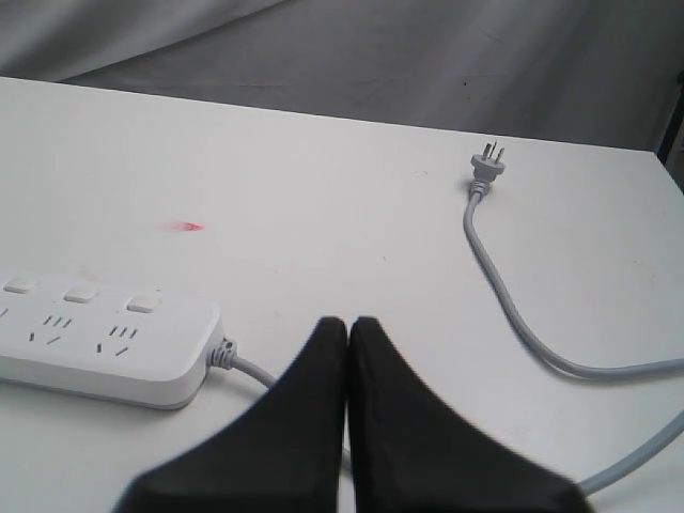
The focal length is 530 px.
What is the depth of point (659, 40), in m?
1.07
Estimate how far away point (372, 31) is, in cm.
112.5
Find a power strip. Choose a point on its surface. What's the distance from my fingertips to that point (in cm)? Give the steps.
Where the fingertips would meet: pixel (347, 382), depth ≈ 12.0 cm
Power strip: pixel (81, 337), depth ≈ 30.3 cm
Forward = object depth - fingertip depth = 30.3 - 12.0 = 18.3 cm
Right of the fingertips ≈ -14.9 cm
Down from the fingertips ≈ 2.5 cm
Straight-line distance = √(forward² + right² + down²) = √(18.3² + (-14.9)² + 2.5²) = 23.7 cm
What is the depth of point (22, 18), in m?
1.16
